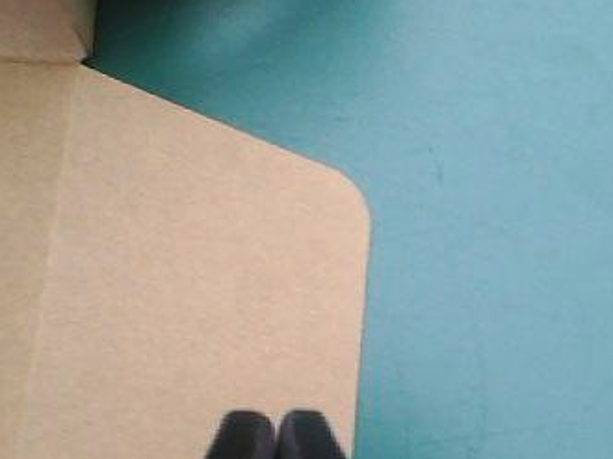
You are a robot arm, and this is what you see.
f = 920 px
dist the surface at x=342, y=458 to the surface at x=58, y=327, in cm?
18.3 cm
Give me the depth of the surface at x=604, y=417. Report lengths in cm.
26.4 cm
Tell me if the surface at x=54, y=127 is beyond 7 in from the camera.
yes
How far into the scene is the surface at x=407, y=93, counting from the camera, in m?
0.289 m
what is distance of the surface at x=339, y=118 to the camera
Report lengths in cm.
28.8 cm
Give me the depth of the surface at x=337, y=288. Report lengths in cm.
27.3 cm
